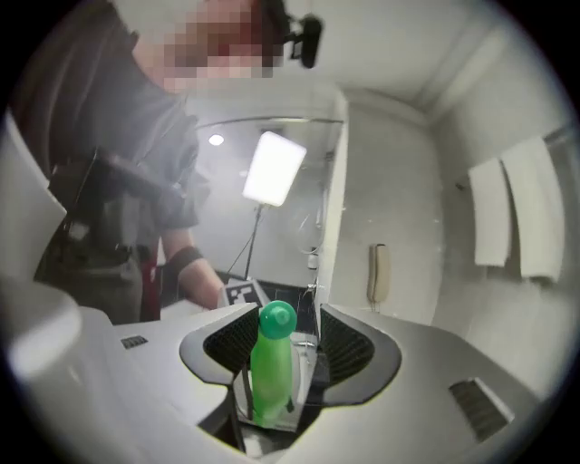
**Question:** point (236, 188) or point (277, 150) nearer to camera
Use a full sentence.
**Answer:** Point (236, 188) and point (277, 150) differ in depth, and the closer of them is point (277, 150).

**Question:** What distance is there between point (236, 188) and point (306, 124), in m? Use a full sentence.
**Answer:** The distance of point (236, 188) from point (306, 124) is about 0.92 metres.

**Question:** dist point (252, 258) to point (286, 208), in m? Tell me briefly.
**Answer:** Straight-line distance, point (252, 258) to point (286, 208): 0.58 metres.

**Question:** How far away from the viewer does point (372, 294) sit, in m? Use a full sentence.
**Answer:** Judging by eye, point (372, 294) is 0.44 metres from the camera.

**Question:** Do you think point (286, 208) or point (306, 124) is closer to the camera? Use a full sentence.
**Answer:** Between point (306, 124) and point (286, 208), the nearer to the camera turns out to be point (306, 124).

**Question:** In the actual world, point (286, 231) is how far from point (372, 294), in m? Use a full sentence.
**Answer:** The 3D distance between point (286, 231) and point (372, 294) comes to 0.90 metres.

